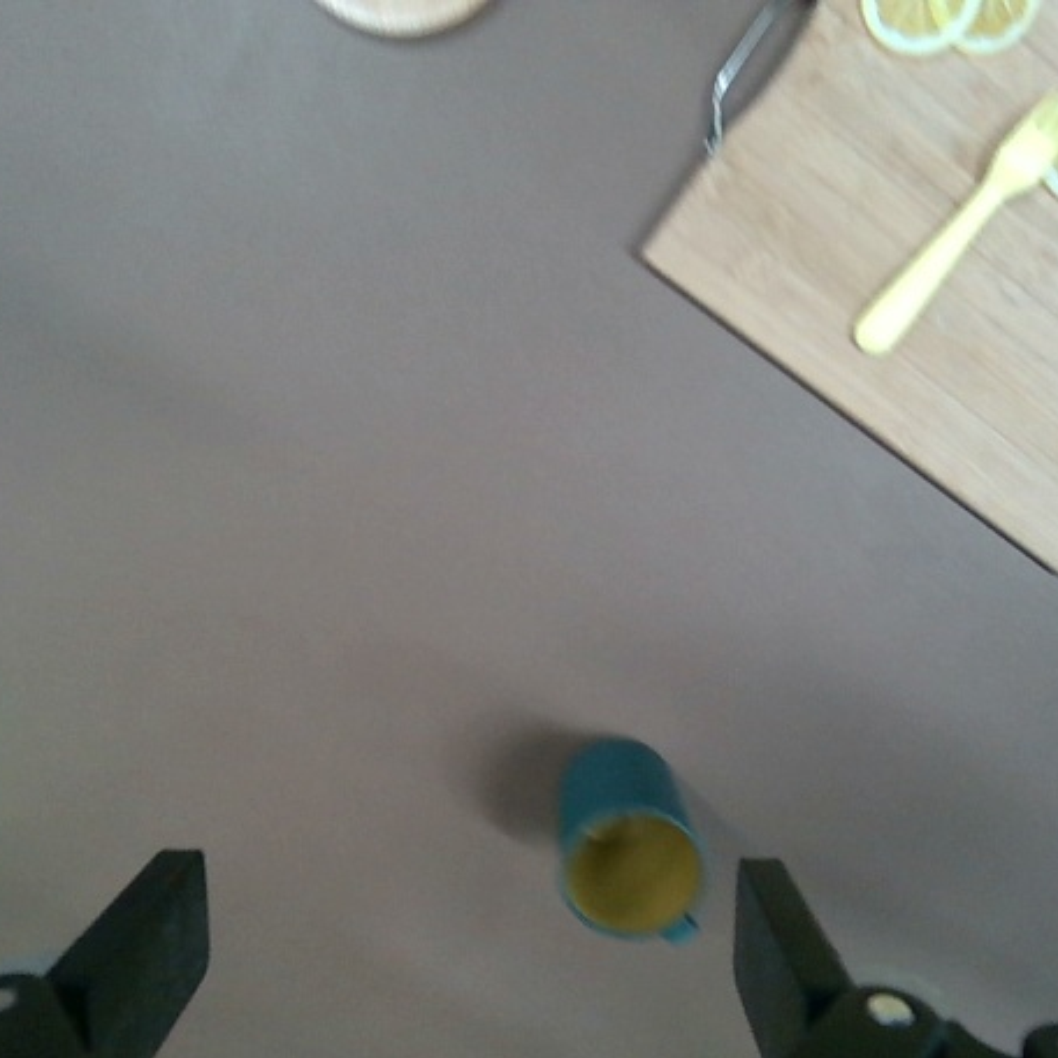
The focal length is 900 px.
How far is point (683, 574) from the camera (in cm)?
55.3
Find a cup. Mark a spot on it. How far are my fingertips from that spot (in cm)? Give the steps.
Where the fingertips would meet: pixel (472, 906), depth ≈ 16.4 cm
Cup: pixel (632, 880), depth ≈ 53.8 cm
Forward = object depth - fingertip depth = 53.8 - 16.4 = 37.4 cm
Right of the fingertips ≈ 7.2 cm
Down from the fingertips ≈ 12.6 cm
Straight-line distance = √(forward² + right² + down²) = √(37.4² + 7.2² + 12.6²) = 40.1 cm
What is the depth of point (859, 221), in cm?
48.7
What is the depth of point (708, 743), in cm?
58.3
